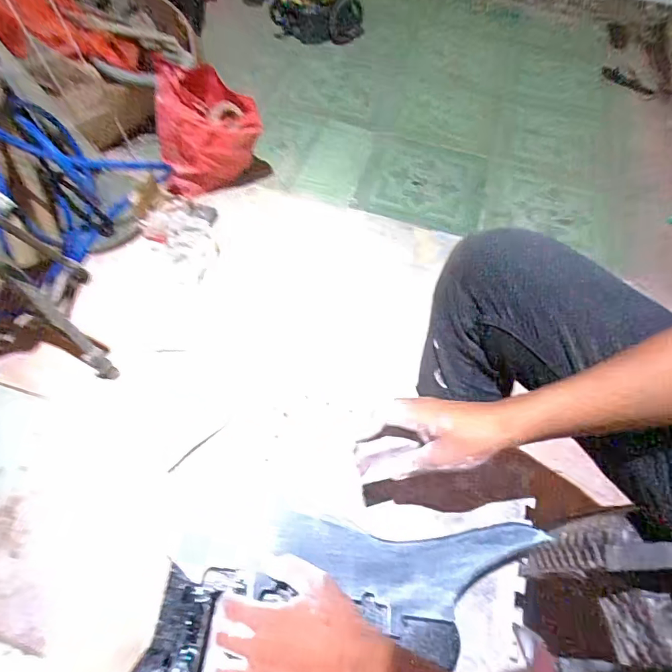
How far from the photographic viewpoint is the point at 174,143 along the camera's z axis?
1.17m

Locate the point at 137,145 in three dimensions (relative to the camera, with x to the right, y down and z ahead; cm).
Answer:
(-58.0, -55.7, 132.9)

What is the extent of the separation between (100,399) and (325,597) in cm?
78.4

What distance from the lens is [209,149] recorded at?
3.944ft

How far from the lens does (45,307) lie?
888 mm

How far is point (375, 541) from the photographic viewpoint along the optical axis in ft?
1.48

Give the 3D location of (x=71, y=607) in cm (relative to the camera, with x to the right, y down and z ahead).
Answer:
(-46.5, 47.7, 79.3)

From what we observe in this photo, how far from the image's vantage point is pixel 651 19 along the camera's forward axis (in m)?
1.93

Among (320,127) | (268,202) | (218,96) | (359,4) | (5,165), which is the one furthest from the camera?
(359,4)

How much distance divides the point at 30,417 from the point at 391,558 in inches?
34.26

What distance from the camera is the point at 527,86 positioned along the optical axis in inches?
67.92

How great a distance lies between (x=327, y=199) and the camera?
53.36 inches

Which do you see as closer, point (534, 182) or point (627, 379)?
point (627, 379)

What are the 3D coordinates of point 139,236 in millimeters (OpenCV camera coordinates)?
(-517, -262, 1192)

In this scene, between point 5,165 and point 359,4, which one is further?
point 359,4

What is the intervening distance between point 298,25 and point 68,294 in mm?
1374

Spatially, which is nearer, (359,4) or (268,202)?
(268,202)

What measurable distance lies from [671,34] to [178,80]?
2059 mm

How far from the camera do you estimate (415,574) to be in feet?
1.43

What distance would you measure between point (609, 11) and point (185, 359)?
2.27 metres

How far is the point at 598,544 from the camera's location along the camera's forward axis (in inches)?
19.78

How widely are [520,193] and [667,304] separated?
510 millimetres

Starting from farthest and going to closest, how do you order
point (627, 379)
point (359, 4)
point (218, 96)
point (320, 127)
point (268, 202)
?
1. point (359, 4)
2. point (320, 127)
3. point (268, 202)
4. point (218, 96)
5. point (627, 379)
